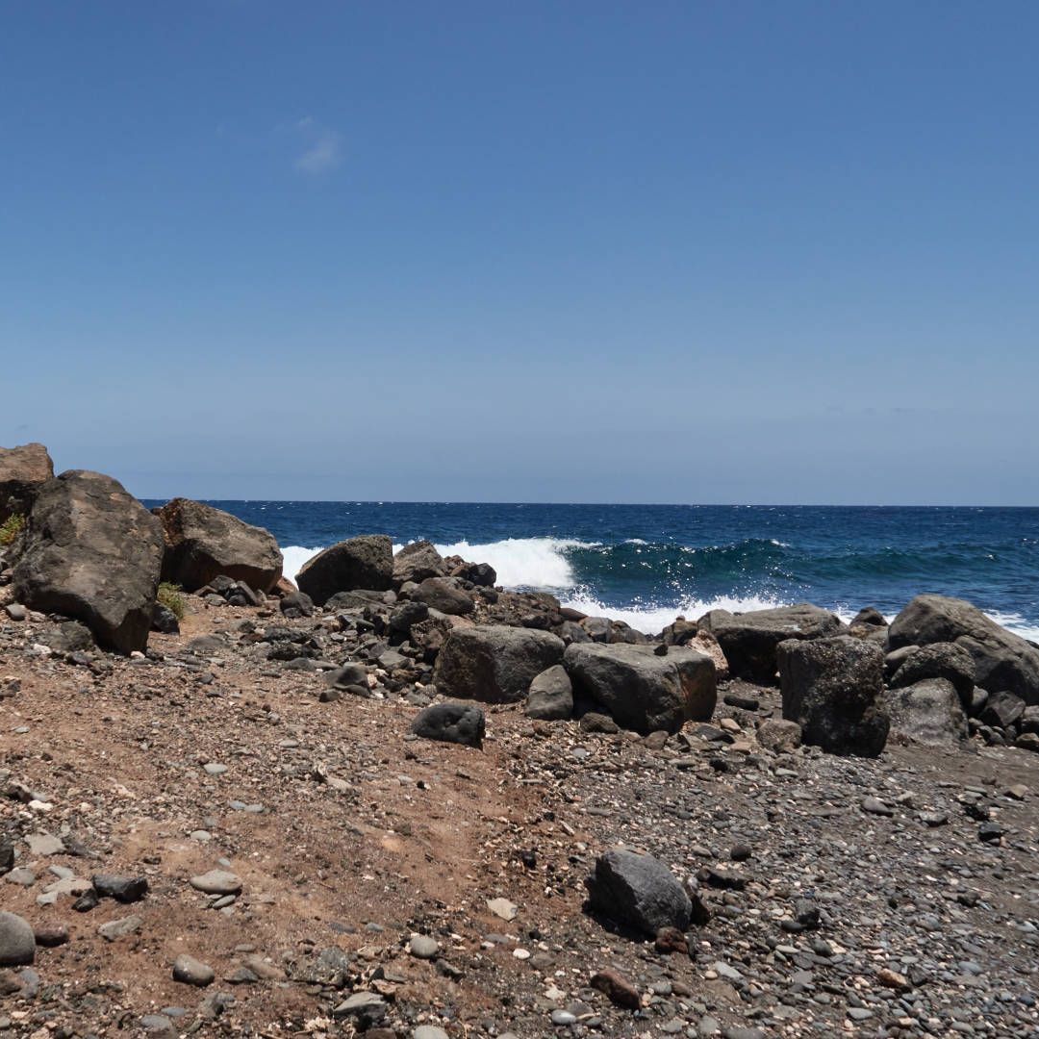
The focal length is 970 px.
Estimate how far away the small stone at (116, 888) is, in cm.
466.4
